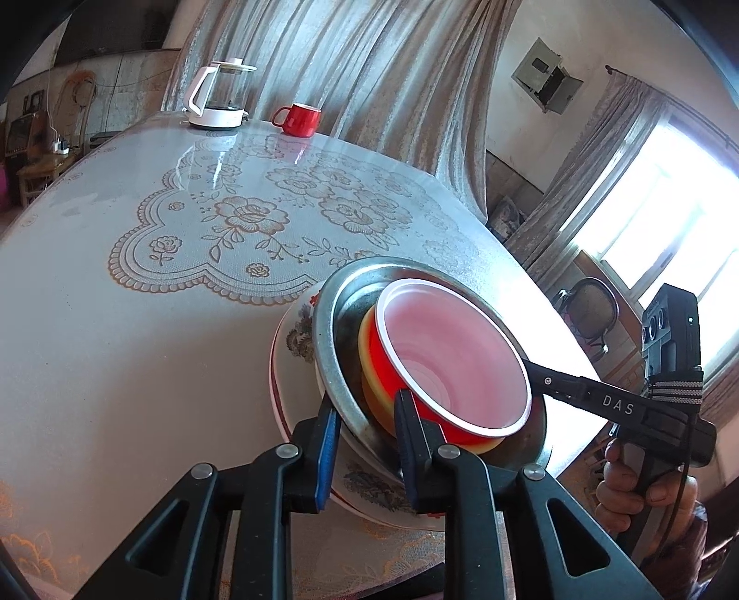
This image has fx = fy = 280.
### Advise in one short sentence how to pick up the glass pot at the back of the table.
Hold it by its handle and keep it upright, as the glass could break.

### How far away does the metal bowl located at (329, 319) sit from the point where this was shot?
14.5 cm

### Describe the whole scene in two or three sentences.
A table in a curtained room holds a stack of dishes and bowls near the camera, with a red mug and a glass pot farther back. Black gripper jaws reach in from the bottom, and a hand holds another black gripper device on the right. Bright light comes through a window on the right.

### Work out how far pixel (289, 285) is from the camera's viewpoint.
24.6 cm

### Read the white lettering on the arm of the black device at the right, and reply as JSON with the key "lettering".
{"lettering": "DAS"}

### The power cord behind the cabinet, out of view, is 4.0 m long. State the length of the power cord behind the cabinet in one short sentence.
The power cord is 4.0 m long.

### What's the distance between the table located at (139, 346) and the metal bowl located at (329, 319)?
13.4 cm

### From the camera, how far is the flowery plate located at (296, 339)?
15.9 cm

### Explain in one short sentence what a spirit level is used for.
A spirit level is used to check whether a surface is perfectly horizontal or vertical.

